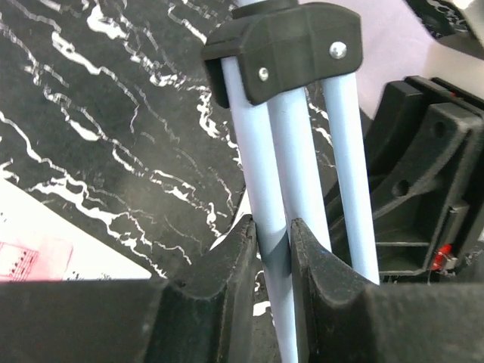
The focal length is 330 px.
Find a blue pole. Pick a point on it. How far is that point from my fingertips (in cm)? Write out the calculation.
Where the fingertips would meet: at (273, 223), depth: about 14.9 cm
Blue pole: at (252, 126), depth: about 11.5 cm
Forward = object depth - fingertip depth = 11.5 - 14.9 = -3.4 cm
Right of the fingertips: about -0.7 cm
Down from the fingertips: about -3.8 cm
Total distance = sqrt(forward^2 + right^2 + down^2) = sqrt((-3.4)^2 + (-0.7)^2 + (-3.8)^2) = 5.1 cm
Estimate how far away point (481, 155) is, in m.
0.155
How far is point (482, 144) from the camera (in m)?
0.149
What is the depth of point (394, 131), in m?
0.174
